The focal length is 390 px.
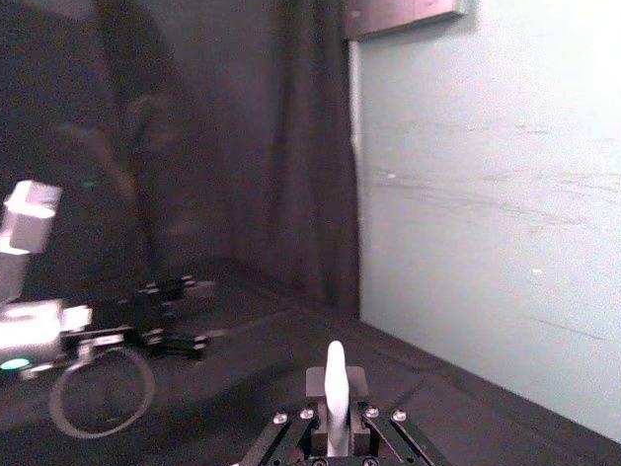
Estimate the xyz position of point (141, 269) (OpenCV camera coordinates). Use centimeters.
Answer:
(-36.2, 7.7, 82.9)

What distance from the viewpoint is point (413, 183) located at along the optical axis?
2.724 ft

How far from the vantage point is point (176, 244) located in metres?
0.858

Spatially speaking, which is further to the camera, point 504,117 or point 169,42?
point 169,42

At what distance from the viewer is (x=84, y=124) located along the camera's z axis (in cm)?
70.4

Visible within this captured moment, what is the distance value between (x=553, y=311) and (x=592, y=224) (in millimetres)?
165

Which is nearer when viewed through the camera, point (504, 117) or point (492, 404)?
point (492, 404)

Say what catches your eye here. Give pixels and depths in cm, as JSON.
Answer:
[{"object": "spoon", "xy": [335, 391], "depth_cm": 14.1}]

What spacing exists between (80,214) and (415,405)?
0.682m

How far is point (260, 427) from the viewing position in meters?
0.403

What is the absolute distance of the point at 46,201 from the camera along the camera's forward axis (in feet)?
0.958

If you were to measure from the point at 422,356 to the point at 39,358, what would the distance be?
421 millimetres

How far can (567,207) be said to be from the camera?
0.621 m

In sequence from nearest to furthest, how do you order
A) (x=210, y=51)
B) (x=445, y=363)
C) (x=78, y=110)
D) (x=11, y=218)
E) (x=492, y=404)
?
(x=11, y=218)
(x=492, y=404)
(x=445, y=363)
(x=78, y=110)
(x=210, y=51)

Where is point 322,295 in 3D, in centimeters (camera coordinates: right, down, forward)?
(3.0, 16.0, 99.0)

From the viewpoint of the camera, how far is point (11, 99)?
2.108 feet

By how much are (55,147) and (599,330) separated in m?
0.978

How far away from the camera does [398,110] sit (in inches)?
32.33
